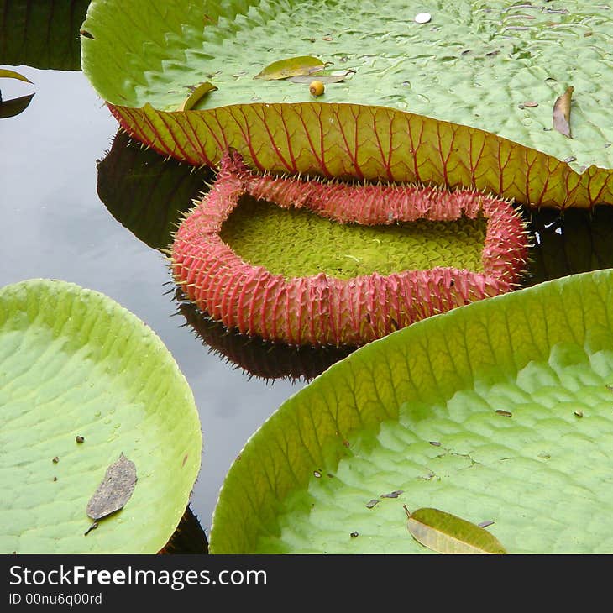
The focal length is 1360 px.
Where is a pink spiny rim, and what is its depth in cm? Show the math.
Pixel: (326, 293)
Opposite edges: (172, 263), (525, 255)
Apparent span = √((525 - 172)² + (263 - 255)²) = 353 px
Real span ≈ 43.1 cm
Depth = focal length · real span / apparent span = 1360 · 43.1 / 353 = 166.1 cm
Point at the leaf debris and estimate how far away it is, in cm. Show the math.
Pixel: (450, 533)
Opposite edges: (406, 521), (505, 549)
Apparent span = √((505 - 406)² + (549 - 521)²) = 103 px
Real span ≈ 10.0 cm
Depth = focal length · real span / apparent span = 1360 · 10.0 / 103 = 132.0 cm
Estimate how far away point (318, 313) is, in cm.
162.6
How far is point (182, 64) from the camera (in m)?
2.029
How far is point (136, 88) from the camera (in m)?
1.973
